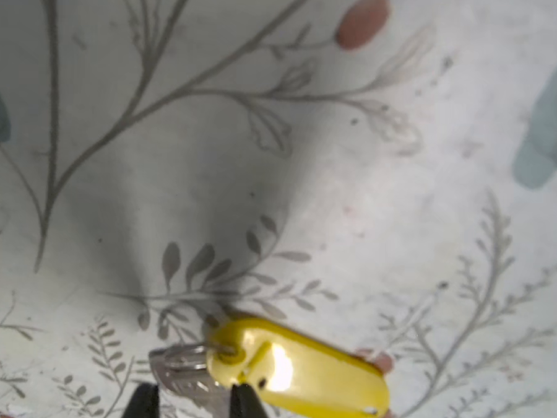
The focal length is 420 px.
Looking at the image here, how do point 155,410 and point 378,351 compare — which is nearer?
point 155,410

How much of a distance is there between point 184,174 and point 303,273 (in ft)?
0.111

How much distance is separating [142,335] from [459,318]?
75 millimetres

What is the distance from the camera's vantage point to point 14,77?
6.2 cm

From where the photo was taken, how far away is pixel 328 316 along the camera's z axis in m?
0.102

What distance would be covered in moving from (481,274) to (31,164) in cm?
9.1

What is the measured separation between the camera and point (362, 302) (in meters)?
0.099

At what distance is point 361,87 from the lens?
0.219ft

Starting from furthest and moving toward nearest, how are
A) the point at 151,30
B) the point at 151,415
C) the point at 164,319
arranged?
the point at 164,319 → the point at 151,415 → the point at 151,30

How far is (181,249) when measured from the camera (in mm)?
88

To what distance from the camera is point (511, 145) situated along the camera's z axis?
75 millimetres

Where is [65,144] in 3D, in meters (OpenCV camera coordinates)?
(-0.040, -0.011, 0.071)

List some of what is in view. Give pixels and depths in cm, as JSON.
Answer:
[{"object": "loose key", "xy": [181, 377], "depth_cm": 11.9}, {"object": "yellow tag", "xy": [285, 372], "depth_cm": 10.9}]

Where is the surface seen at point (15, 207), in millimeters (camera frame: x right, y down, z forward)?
(-56, 0, 80)

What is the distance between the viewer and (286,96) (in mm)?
67

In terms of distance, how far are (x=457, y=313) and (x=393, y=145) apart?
0.045m

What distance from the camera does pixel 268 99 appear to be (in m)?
0.067

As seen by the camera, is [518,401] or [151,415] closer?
[151,415]
